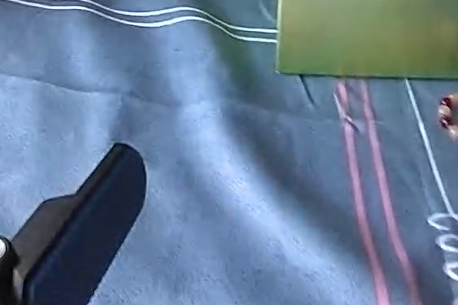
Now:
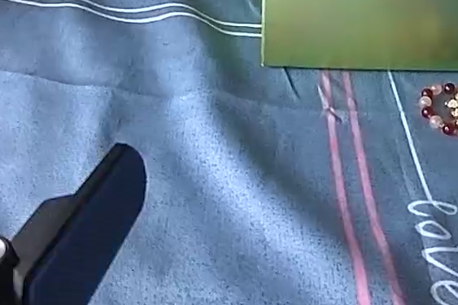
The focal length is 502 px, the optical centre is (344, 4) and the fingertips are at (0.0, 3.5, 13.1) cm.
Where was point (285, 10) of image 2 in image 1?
[300, 15]
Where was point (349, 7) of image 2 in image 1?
[365, 13]
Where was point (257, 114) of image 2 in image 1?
[272, 124]
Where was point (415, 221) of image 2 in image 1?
[435, 235]
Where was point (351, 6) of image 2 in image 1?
[367, 11]
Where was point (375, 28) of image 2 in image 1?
[392, 35]
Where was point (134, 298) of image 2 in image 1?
out of view
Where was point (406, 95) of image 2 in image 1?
[424, 104]
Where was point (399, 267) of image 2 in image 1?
[420, 283]
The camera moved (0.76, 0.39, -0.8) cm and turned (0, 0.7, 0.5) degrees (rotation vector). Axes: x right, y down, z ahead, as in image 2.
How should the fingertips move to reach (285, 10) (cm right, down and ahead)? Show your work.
Same point in image 1: (300, 15)
Lens distortion: too large to triangulate
Depth by eye: about 31.6 cm
Right of the camera = (x - centre x) * depth / focal length = (285 - 344) * 31.6 / 502 = -3.7 cm
Down from the camera = (y - centre y) * depth / focal length = (10 - 4) * 31.6 / 502 = 0.4 cm
Offset = (right, down, depth) - fingertips = (-3.7, 0.4, 31.6) - (0.0, 3.5, 13.1) = (-3.7, -3.1, 18.5) cm
Between the fingers? no
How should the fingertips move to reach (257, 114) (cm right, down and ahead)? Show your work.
Same point in image 1: (272, 124)
Lens distortion: too large to triangulate
Depth by eye: about 29.1 cm
Right of the camera: about -5.2 cm
Down from the camera: about 6.5 cm
Offset = (right, down, depth) - fingertips = (-5.2, 6.5, 29.1) - (0.0, 3.5, 13.1) = (-5.2, 3.0, 16.0) cm
Between the fingers? no
